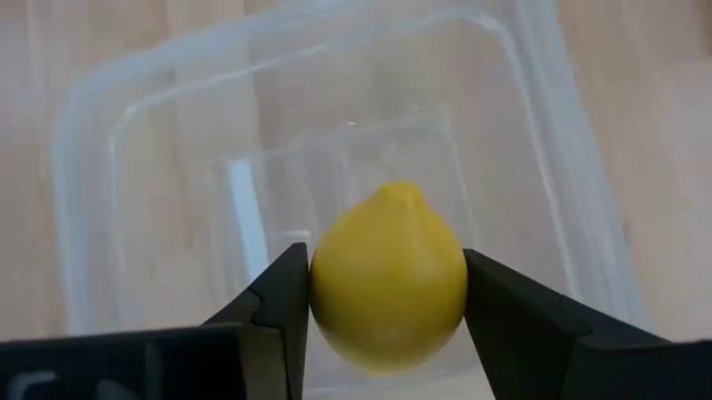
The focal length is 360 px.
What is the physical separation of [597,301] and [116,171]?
0.251 m

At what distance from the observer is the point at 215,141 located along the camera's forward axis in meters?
0.191

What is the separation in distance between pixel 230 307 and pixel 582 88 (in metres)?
0.177

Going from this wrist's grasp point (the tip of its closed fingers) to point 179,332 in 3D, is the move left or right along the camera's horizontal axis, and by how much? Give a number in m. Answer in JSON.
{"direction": "left", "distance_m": 0.029}

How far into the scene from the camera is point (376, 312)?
84 millimetres

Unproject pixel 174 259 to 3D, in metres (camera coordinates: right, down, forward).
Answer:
(-0.094, 0.029, 0.190)

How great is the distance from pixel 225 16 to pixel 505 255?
0.191 meters

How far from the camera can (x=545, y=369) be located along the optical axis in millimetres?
70

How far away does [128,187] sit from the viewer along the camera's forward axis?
0.651 feet

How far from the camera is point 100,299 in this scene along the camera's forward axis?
19.6cm

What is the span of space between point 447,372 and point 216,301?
0.117m

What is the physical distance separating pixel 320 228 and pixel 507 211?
0.088 m

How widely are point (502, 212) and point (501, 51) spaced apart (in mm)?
77

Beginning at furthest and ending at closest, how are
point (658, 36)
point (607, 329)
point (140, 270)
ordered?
point (140, 270) > point (658, 36) > point (607, 329)

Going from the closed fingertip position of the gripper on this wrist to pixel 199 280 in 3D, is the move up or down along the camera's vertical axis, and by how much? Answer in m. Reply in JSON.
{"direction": "down", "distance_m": 0.021}

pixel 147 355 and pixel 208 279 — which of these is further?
pixel 208 279

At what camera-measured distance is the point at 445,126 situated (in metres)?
0.173

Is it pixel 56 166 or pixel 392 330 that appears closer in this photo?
pixel 392 330

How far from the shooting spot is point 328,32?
187 millimetres

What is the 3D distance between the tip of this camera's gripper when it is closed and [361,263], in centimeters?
2.5

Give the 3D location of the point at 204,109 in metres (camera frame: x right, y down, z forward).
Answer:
(-0.081, -0.051, 0.194)

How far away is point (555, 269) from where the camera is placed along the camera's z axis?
16.1cm

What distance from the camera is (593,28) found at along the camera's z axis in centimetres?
16.7

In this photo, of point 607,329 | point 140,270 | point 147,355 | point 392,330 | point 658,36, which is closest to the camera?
point 147,355

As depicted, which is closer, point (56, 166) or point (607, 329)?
point (607, 329)

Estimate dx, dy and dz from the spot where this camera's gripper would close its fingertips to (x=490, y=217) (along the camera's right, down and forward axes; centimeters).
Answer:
(5.2, -1.2, 5.8)

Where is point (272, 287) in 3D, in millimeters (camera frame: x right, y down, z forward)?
(-18, 18, 78)
